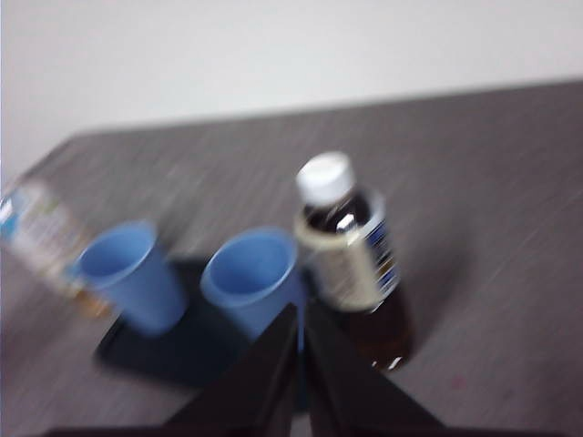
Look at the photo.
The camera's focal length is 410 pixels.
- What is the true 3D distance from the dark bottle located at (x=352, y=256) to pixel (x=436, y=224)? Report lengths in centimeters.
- about 25.0 centimetres
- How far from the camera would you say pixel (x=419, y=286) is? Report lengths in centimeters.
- about 42.0 centimetres
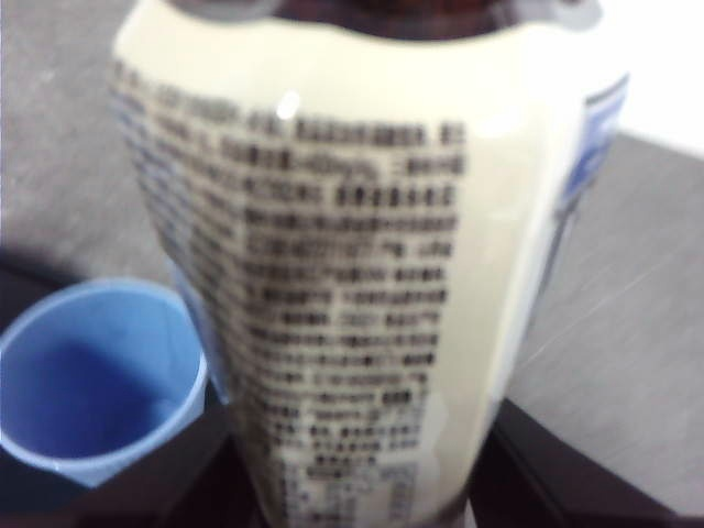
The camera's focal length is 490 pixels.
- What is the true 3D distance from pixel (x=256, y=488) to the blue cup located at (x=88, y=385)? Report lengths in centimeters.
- about 22.4 centimetres
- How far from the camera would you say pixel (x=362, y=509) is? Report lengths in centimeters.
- about 7.3 centimetres
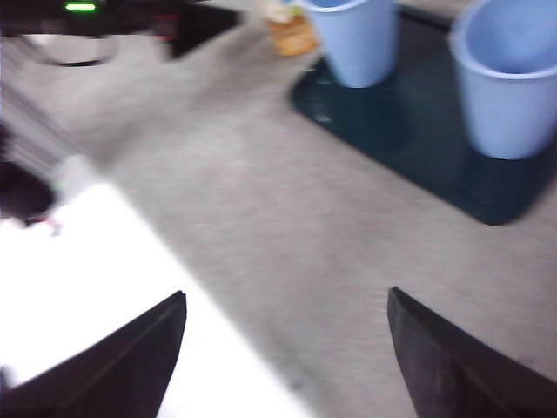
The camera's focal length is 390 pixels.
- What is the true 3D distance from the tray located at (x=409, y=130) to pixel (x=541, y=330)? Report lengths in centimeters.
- about 19.3 centimetres
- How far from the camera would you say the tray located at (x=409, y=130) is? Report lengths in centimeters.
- about 36.5 centimetres
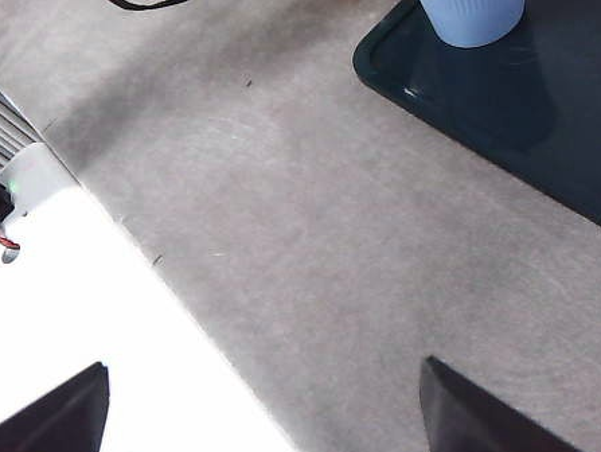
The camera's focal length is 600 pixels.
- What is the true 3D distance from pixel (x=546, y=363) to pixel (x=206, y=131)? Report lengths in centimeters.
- about 29.5 centimetres
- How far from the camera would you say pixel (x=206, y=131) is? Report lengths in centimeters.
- about 47.5 centimetres
